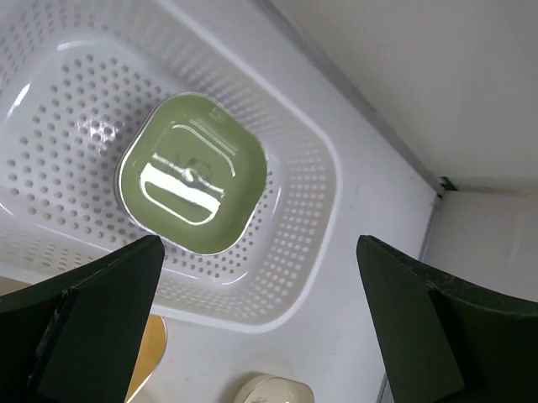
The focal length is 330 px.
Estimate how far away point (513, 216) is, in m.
0.690
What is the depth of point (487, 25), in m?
0.363
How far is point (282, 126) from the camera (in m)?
0.382
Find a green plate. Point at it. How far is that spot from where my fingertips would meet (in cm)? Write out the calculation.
Where the fingertips would meet: pixel (258, 242), depth ≈ 14.9 cm
Green plate: pixel (191, 174), depth ≈ 35.2 cm
Forward = object depth − fingertip depth = 35.2 − 14.9 = 20.3 cm
Right of the fingertips ≈ -8.0 cm
Down from the fingertips ≈ -5.1 cm
Distance = √(forward² + right² + down²) = √(20.3² + (-8.0)² + (-5.1)²) = 22.4 cm
